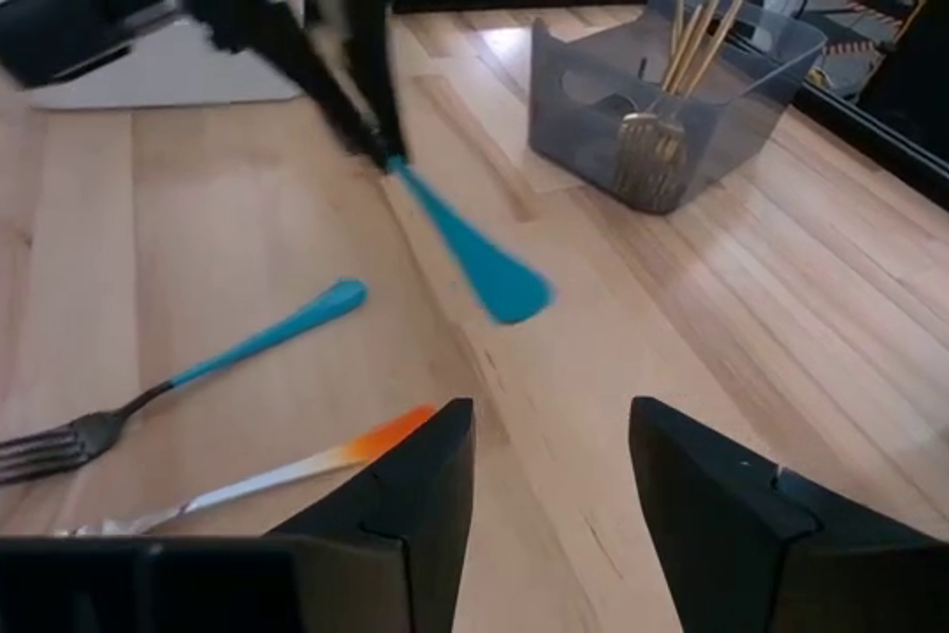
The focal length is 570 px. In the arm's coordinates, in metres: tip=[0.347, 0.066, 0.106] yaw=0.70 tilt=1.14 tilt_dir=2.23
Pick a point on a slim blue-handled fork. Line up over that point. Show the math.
Slim blue-handled fork: at (44, 454)
Spot straight below the gripper: (506, 617)
Offset right in the picture ≈ -0.175 m
Offset up in the picture ≈ 0.048 m
Picture right, in the arm's axes = (cos(yaw), sin(yaw)) = (cos(0.70), sin(0.70)) = (0.765, 0.644)
Picture up, in the arm's axes = (-sin(yaw), cos(yaw)) = (-0.644, 0.765)
Move = offset right × picture right + offset up × picture up = -0.175 × (0.765, 0.644) + 0.048 × (-0.644, 0.765) = (-0.165, -0.076) m
New position = tip + move = (0.347, 0.066) + (-0.165, -0.076) = (0.182, -0.010) m
Length of the move = √((-0.165)² + (-0.076)²) = 0.182 m
Already lined up (within 0.02 m)? 0.182 ≥ 0.02, so no
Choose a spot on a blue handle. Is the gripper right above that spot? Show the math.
Blue handle: at (345, 296)
Spot straight below the gripper: (506, 617)
Offset right in the picture ≈ -0.081 m
Offset up in the picture ≈ 0.143 m
Picture right, in the arm's axes = (cos(yaw), sin(yaw)) = (cos(0.70), sin(0.70)) = (0.765, 0.644)
Picture up, in the arm's axes = (-sin(yaw), cos(yaw)) = (-0.644, 0.765)
Move = offset right × picture right + offset up × picture up = -0.081 × (0.765, 0.644) + 0.143 × (-0.644, 0.765) = (-0.154, 0.057) m
New position = tip + move = (0.347, 0.066) + (-0.154, 0.057) = (0.193, 0.123) m
Length of the move = √((-0.154)² + 0.057²) = 0.164 m
Lined up (within 0.02 m)? 0.164 ≥ 0.02, so no
